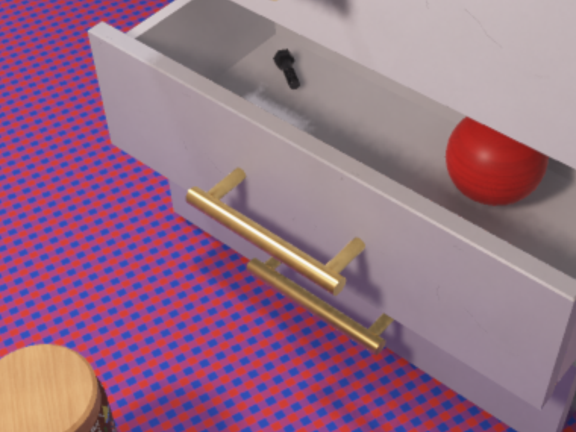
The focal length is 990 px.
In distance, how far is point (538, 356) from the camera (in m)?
0.48

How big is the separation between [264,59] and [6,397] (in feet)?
1.07

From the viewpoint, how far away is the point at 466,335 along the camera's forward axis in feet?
1.69

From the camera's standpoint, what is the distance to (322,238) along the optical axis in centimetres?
55.3

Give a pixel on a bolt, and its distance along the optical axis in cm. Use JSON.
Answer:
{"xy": [285, 64], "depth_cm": 68.9}

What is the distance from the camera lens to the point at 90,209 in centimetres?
76.5

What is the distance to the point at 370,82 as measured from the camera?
68.9 cm

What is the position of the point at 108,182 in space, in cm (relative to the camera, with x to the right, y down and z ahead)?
(-14.2, -2.6, 78.4)

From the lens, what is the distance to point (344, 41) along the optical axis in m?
0.38

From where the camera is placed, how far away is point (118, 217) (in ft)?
2.49

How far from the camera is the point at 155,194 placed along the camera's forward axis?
2.540 feet

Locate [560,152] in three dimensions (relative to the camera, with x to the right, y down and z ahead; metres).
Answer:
(0.094, -0.022, 0.343)
